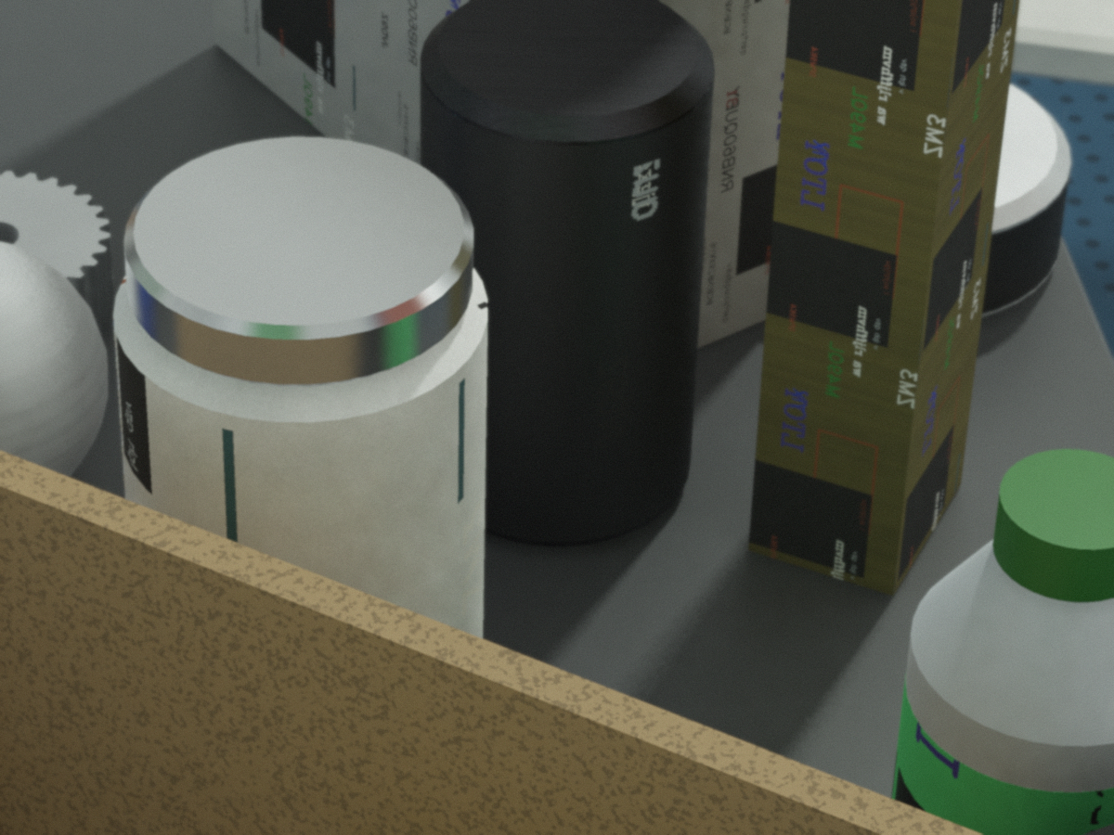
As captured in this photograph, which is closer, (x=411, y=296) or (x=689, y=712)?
(x=411, y=296)

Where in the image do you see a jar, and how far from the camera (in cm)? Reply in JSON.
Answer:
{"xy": [312, 366], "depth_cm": 68.3}

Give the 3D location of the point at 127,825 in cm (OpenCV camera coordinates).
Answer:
(-8.5, 8.1, 69.5)

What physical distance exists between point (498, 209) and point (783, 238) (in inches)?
2.50

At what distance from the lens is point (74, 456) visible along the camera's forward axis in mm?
818

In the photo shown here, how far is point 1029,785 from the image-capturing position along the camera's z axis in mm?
667

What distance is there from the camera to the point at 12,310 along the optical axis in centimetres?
79.9

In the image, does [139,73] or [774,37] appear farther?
[139,73]

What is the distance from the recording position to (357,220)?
707 mm

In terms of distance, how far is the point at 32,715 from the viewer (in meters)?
0.691

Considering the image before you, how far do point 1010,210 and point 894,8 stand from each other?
17.1 centimetres

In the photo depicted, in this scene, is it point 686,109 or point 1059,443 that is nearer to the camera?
point 686,109

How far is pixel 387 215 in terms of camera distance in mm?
709

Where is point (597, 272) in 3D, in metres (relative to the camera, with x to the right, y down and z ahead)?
(0.009, -0.032, 0.780)

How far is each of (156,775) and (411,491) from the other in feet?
0.256

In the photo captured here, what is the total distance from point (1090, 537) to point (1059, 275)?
0.285m

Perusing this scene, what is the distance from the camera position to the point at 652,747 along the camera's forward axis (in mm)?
606

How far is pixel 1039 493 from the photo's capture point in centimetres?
66.1
